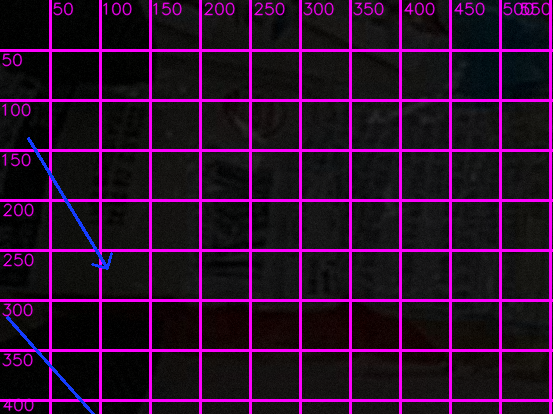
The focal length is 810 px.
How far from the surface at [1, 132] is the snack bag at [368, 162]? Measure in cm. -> The vector from the snack bag at [368, 162] to the surface at [1, 132] has a length of 8.0 cm.
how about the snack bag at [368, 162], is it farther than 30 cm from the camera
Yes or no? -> No.
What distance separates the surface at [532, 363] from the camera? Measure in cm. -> The depth of the surface at [532, 363] is 17.0 cm.
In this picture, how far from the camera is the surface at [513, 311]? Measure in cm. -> The distance from the camera to the surface at [513, 311] comes out to 16.8 cm.
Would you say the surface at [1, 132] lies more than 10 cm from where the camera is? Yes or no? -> Yes.
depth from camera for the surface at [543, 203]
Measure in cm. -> The distance between the lens and the surface at [543, 203] is 17.9 cm.
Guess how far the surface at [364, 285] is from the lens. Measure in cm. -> The estimated depth of the surface at [364, 285] from the camera is 17.4 cm.
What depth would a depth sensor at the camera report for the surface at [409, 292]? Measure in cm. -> Seen from the camera, the surface at [409, 292] lies at a depth of 17.2 cm.
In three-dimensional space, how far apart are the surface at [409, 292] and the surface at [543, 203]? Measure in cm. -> The direct distance between the surface at [409, 292] and the surface at [543, 203] works out to 3.8 cm.
